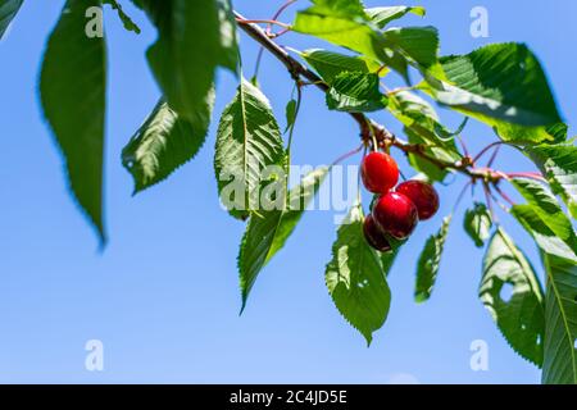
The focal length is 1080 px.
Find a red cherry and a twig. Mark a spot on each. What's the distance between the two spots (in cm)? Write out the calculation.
Red cherry: at (396, 215), depth ≈ 56.0 cm
Twig: at (363, 119), depth ≈ 56.1 cm
Gap across the image ≈ 5.3 cm
Depth gap = 56.1 − 56.0 = 0.1 cm
Distance = √(gap across the image² + depth gap²) = √(5.3² + 0.1²) = 5.3 cm
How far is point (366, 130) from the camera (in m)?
0.572
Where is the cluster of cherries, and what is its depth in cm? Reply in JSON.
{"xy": [394, 201], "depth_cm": 57.0}
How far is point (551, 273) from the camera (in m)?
0.628
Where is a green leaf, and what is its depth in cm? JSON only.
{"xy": [246, 149], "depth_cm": 47.4}
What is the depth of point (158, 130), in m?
0.435
